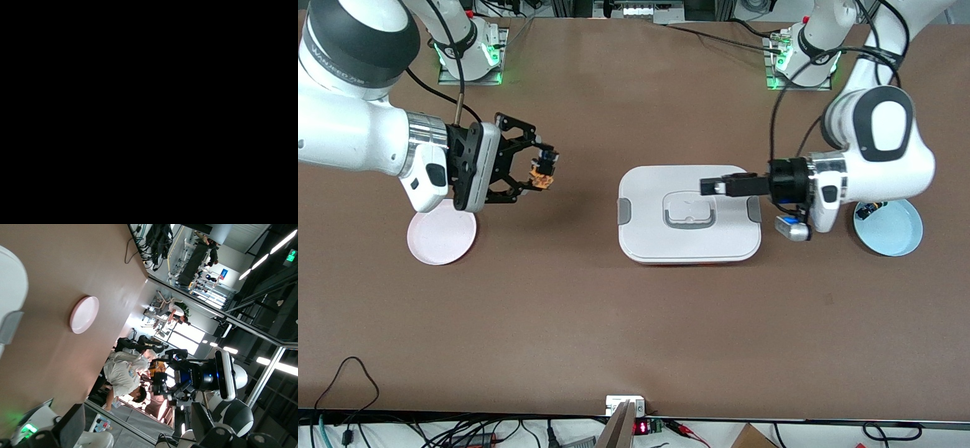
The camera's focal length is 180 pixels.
- Quick one: point column 27, row 348 or point column 126, row 288, which is farther out from the camera?
- point column 126, row 288
- How much distance separates the camera from point column 114, row 330?
- 133.1 cm
- How far is point column 229, row 364 from where the picture was taken?
- 39.3 cm
